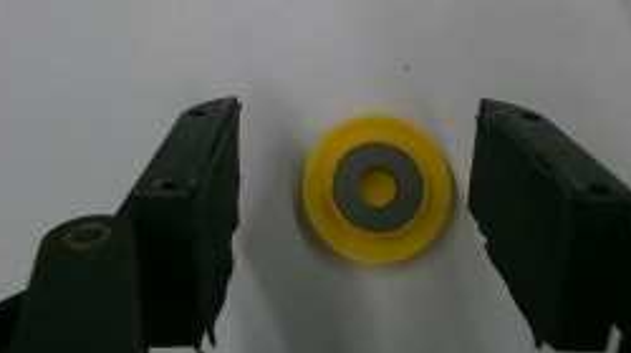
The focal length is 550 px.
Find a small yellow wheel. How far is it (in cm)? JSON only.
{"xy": [374, 177], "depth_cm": 11.4}
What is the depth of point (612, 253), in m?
0.065
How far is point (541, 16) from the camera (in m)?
0.124
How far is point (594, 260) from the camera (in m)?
0.066
